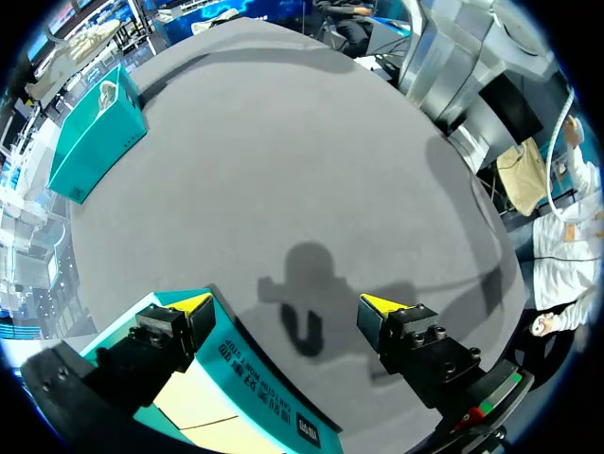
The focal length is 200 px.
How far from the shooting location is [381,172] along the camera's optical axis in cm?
33.8

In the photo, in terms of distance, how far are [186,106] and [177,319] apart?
1.659 feet

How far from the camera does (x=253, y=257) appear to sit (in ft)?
0.96

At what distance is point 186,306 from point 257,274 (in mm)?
210

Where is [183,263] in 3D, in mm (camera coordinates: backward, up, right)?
(-284, -61, -194)

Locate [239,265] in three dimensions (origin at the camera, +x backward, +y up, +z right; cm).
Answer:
(-28.9, -5.9, -9.5)

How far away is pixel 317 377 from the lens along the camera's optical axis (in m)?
0.25

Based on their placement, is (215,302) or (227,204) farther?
(227,204)

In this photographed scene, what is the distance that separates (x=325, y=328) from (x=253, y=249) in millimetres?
162

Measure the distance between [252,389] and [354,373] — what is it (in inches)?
6.92

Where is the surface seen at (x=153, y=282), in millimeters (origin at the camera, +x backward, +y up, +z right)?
(-271, -99, -259)

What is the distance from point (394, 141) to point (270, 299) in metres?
0.38

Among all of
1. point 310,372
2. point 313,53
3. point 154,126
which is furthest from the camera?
point 313,53

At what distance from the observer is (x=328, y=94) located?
38.2 centimetres

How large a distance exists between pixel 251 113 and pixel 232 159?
0.396 feet

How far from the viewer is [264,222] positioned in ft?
1.01

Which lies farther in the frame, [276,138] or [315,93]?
[315,93]

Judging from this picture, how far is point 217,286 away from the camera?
0.28 metres

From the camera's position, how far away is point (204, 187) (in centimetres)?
31.6

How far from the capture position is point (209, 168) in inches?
12.81

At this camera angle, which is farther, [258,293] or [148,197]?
[148,197]

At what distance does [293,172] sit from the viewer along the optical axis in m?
0.33

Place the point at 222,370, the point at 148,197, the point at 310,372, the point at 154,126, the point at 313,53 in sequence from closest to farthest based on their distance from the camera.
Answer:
1. the point at 222,370
2. the point at 310,372
3. the point at 148,197
4. the point at 154,126
5. the point at 313,53
